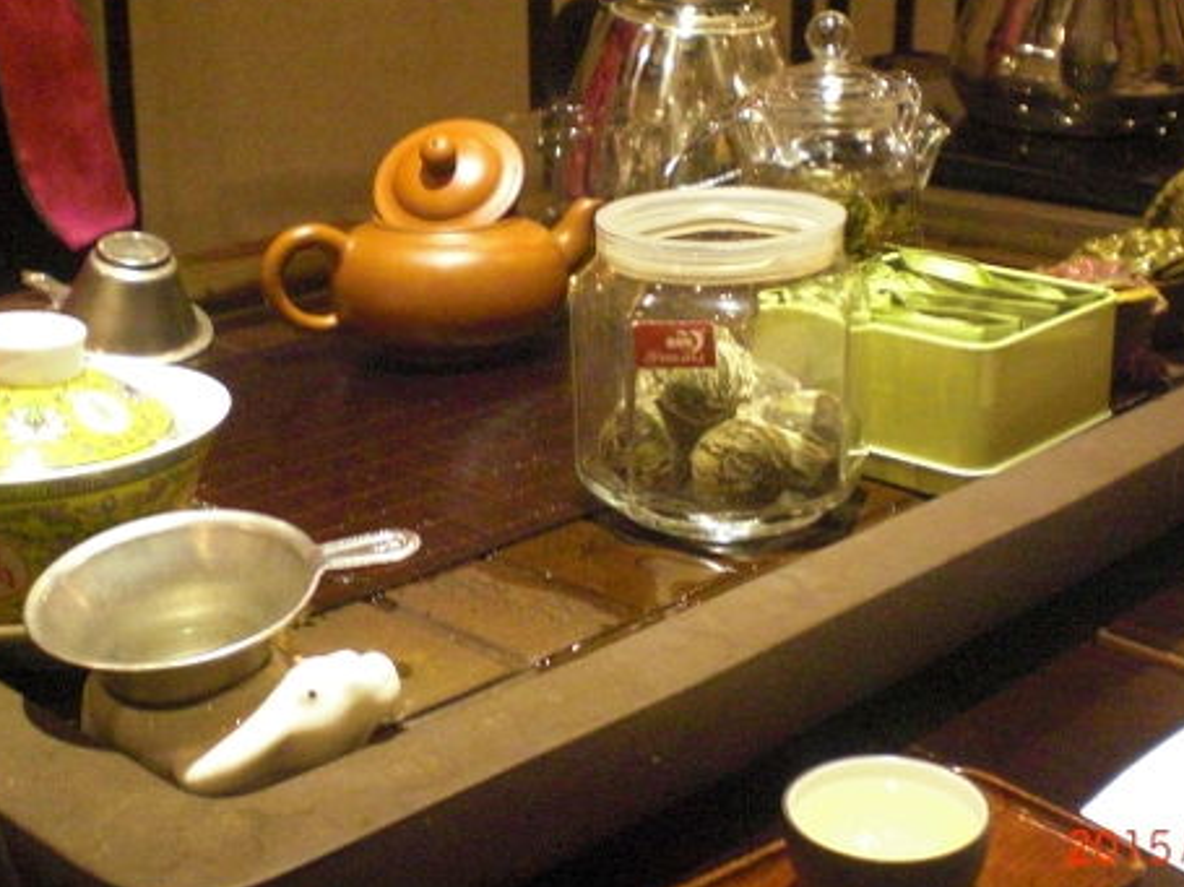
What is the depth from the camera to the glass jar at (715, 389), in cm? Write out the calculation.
Opposite edges: (715, 186), (715, 548)
Physical size across the view ~ 12.5 cm
Apparent size = 548 - 186 = 362 px
Focal length ~ 1850 px
Depth = focal length * physical size / apparent size = 1850 * 12.5 / 362 = 63.9 cm
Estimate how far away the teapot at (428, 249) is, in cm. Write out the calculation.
Opposite edges: (267, 245), (593, 243)
Physical size across the view ~ 14.5 cm
Apparent size = sqrt((593 - 267)**2 + (245 - 243)**2) = 326 px
Depth = focal length * physical size / apparent size = 1850 * 14.5 / 326 = 82.3 cm
